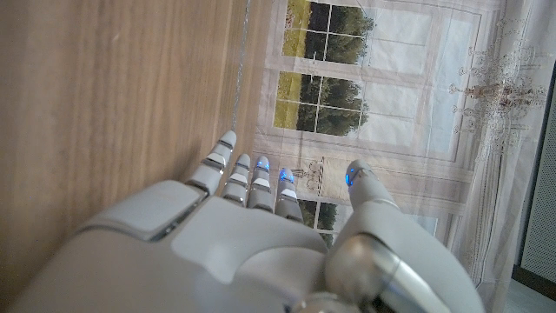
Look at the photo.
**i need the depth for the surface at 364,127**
Maybe 57.4 centimetres.

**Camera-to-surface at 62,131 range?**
7.6 centimetres, roughly.

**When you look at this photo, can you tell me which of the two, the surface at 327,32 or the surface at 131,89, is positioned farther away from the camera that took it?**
The farther one is the surface at 327,32.

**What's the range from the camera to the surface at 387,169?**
Its depth is about 58.4 centimetres.

